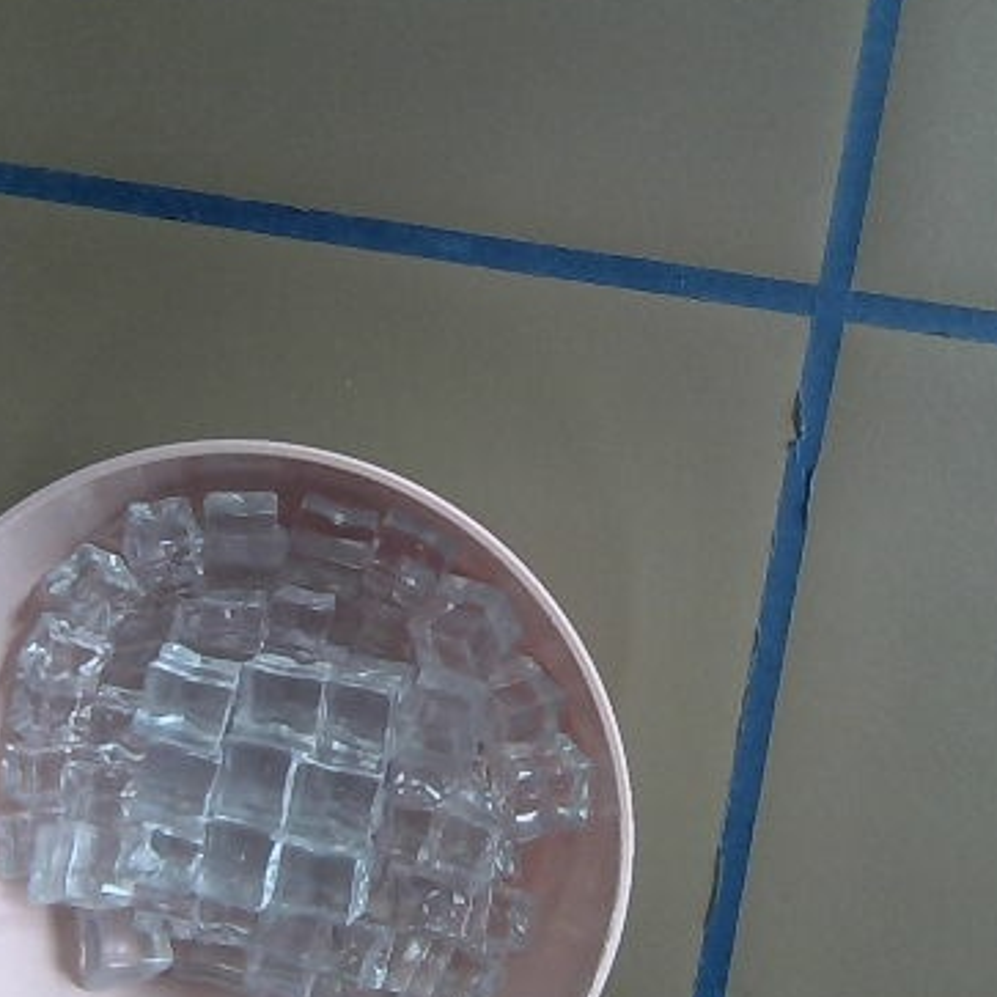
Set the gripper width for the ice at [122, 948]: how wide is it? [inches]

Roughly 1.0 inches.

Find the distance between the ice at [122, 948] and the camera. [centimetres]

Looks like 38.1 centimetres.

